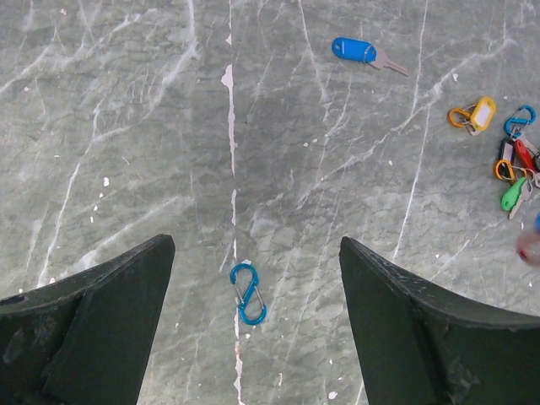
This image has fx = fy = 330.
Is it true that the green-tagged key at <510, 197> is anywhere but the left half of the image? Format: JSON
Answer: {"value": "yes"}
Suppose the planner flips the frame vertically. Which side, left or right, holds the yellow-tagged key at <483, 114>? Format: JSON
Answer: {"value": "right"}
